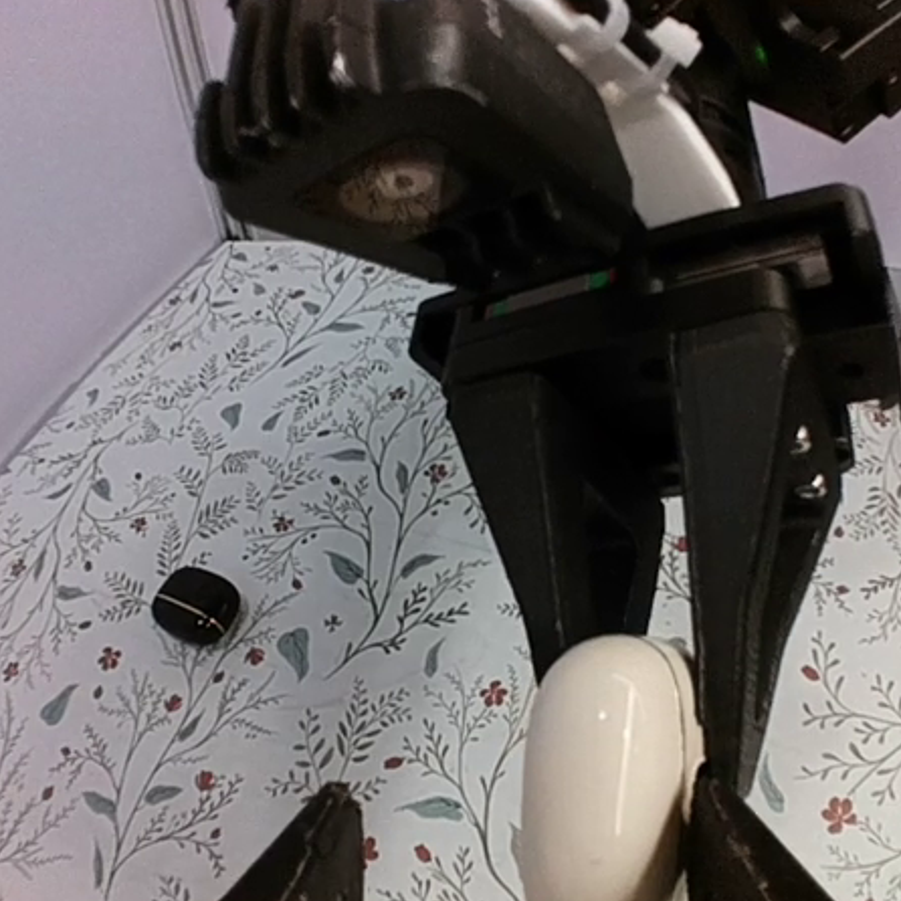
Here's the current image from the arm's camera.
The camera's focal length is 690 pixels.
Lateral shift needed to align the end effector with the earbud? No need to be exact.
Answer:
13mm to the right
